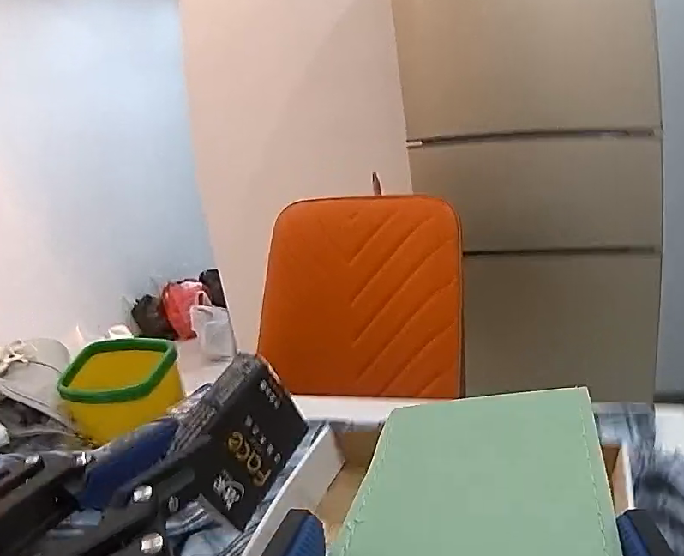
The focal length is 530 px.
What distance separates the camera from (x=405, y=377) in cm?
70.6

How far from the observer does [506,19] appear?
91.9cm

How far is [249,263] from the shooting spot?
6.354 ft

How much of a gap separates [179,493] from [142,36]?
11.611 feet

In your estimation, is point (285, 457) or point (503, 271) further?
point (503, 271)

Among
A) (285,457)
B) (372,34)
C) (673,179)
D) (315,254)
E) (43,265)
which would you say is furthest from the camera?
(43,265)

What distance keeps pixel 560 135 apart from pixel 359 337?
0.570 meters

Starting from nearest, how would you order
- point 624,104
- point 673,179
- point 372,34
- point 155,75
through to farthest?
point 624,104 → point 673,179 → point 372,34 → point 155,75

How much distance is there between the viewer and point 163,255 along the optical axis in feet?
11.024

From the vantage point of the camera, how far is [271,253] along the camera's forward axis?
85.8cm

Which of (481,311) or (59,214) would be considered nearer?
(481,311)

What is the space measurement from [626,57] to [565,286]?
500 millimetres

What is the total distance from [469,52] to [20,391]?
3.087ft

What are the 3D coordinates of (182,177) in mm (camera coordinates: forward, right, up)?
(3401, -1088, 696)

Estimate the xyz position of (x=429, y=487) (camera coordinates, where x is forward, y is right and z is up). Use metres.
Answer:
(0.137, 0.023, -0.058)

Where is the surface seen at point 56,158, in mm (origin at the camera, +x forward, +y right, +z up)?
(2663, -1665, 742)

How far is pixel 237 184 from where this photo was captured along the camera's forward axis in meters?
1.847

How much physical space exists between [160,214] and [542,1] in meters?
2.878

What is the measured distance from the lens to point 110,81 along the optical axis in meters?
2.898

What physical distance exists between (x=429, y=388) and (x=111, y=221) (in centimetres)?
286.7

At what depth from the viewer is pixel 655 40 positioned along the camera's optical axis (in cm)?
81.9

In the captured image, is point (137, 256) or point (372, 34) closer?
point (372, 34)

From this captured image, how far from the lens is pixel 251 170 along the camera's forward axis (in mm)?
1810
